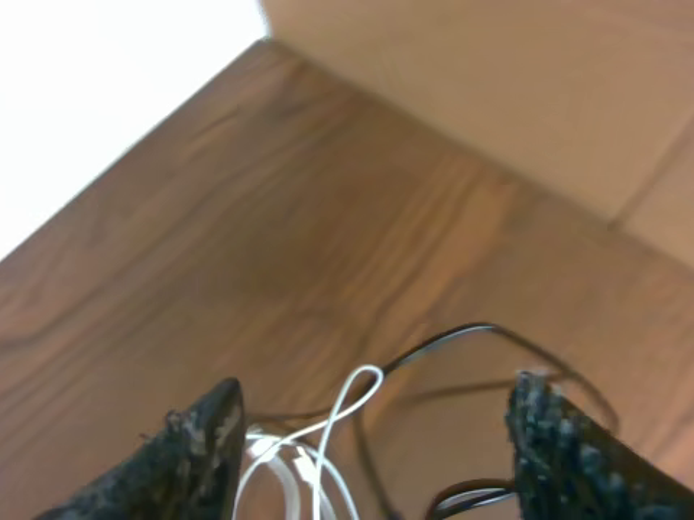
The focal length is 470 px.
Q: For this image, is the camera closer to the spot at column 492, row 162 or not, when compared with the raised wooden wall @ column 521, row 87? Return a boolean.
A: false
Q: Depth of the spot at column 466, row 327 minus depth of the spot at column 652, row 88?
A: The spot at column 466, row 327 is farther by 8.8 cm.
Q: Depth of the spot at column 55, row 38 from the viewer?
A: Looks like 37.8 cm.
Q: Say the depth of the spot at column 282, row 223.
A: 41.9 cm, roughly.
